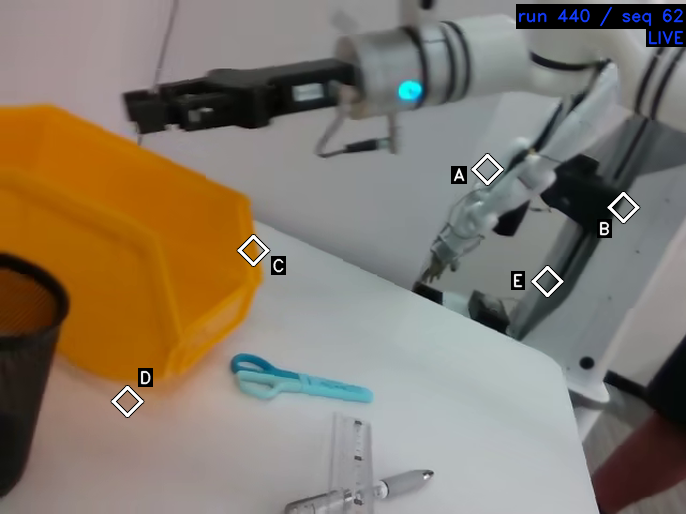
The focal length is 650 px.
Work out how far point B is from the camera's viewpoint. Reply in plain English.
The camera sees point B at a depth of 191.7 cm.
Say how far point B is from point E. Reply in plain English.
Taking depth into account, point B and point E are 35.8 cm apart.
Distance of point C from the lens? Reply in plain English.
Point C is at a depth of 52.2 cm.
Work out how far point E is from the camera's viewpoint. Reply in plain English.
Seen from the camera, point E lies at a depth of 215.9 cm.
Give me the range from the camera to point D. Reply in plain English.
The camera is separated from point D by 42.8 cm.
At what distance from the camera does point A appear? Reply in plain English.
The distance between the lens and point A is 246.7 cm.
